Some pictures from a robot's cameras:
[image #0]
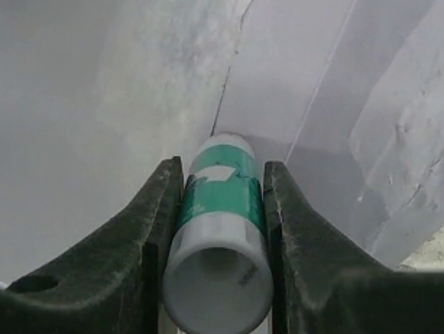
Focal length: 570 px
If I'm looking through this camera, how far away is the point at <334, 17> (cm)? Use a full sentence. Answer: In this image, the depth of the point at <334, 17> is roughly 16.1 cm.
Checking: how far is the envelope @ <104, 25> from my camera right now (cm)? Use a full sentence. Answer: Along the camera's viewing axis, the envelope @ <104, 25> is 17.0 cm out.
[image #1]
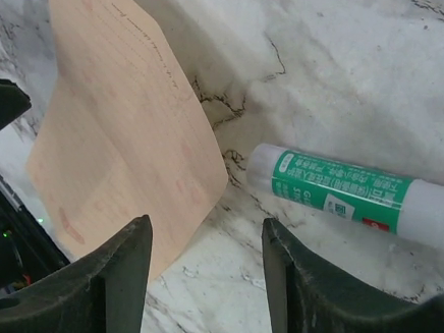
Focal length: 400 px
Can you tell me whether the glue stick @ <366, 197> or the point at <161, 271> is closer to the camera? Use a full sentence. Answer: Out of the glue stick @ <366, 197> and the point at <161, 271>, closest to the camera is the glue stick @ <366, 197>.
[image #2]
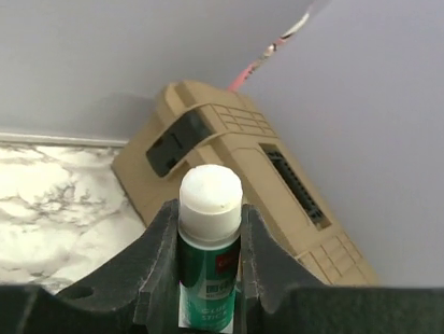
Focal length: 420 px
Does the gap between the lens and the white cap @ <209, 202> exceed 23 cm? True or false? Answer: False.
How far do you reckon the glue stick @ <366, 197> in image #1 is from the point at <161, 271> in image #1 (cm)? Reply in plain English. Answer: Straight-line distance, the glue stick @ <366, 197> in image #1 to the point at <161, 271> in image #1: 16.1 cm.
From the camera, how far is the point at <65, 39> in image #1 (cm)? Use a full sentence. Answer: The estimated depth of the point at <65, 39> in image #1 from the camera is 22.3 cm.
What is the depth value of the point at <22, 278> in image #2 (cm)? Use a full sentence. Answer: Seen from the camera, the point at <22, 278> in image #2 lies at a depth of 49.3 cm.
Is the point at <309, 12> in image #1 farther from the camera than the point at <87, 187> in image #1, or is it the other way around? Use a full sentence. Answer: In terms of distance to the camera, between the point at <309, 12> in image #1 and the point at <87, 187> in image #1 the larger belongs to the point at <87, 187> in image #1.
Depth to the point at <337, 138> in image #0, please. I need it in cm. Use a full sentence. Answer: Along the camera's viewing axis, the point at <337, 138> in image #0 is 17.1 cm out.
